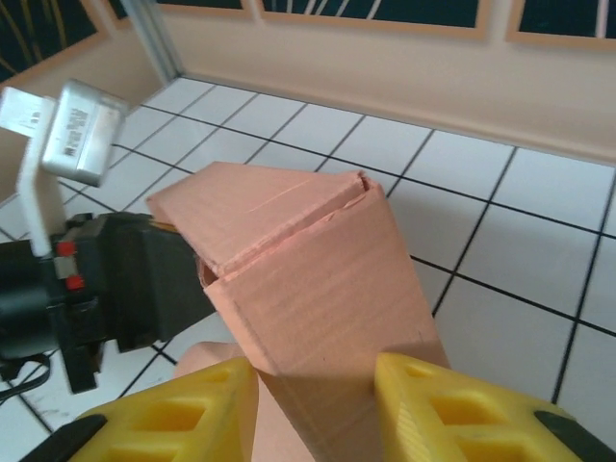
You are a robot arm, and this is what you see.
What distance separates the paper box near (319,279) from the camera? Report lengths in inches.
The camera is 3.1 inches from the paper box near (319,279).

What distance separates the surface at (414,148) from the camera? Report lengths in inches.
The camera is 18.5 inches from the surface at (414,148).

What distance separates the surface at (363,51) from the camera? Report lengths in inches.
The camera is 20.0 inches from the surface at (363,51).

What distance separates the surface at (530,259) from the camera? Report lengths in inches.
The camera is 13.6 inches from the surface at (530,259).

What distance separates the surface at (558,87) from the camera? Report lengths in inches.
The camera is 15.9 inches from the surface at (558,87).

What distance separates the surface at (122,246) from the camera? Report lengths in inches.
The camera is 7.0 inches from the surface at (122,246).

